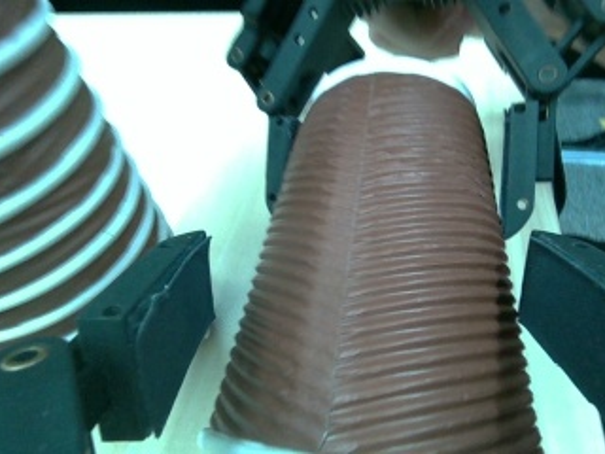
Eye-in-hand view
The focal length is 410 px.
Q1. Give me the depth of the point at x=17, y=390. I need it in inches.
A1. 2.2 inches

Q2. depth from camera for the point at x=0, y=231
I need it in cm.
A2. 11.5 centimetres

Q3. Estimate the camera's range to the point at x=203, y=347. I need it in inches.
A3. 8.0 inches

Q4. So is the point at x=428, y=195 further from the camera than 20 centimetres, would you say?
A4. no

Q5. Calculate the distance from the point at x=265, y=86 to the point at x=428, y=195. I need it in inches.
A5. 3.2 inches

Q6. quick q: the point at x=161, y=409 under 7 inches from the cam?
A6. yes

